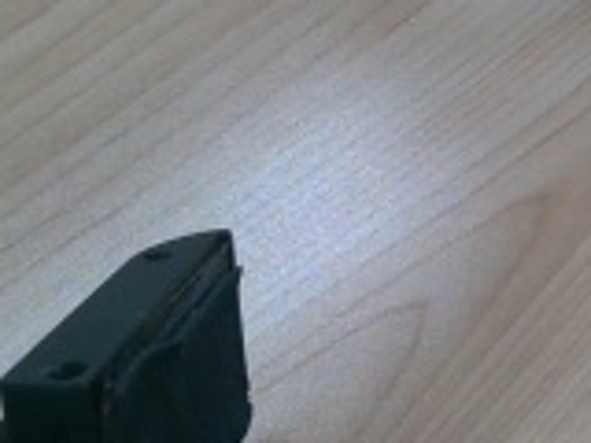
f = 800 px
### the point at (496, 190) vs the point at (419, 437), which is further away
the point at (496, 190)

### the point at (38, 378) vs the point at (411, 190), which is further away
the point at (411, 190)

### Please compute the straight-line distance between the point at (419, 437) and the point at (411, 190).
~55 mm

### What is the Euclidean distance between the point at (559, 71) and the point at (38, 378)?
~154 mm

### What is the distance between the point at (323, 223) and the point at (496, 190), measured point to point?
~40 mm

### Estimate the distance between the camera and the point at (566, 252).
~171 mm

### What's the camera depth reading for the point at (559, 71)?
~193 mm

### How far is the point at (323, 223) from me, looking through this camera?
~171 mm

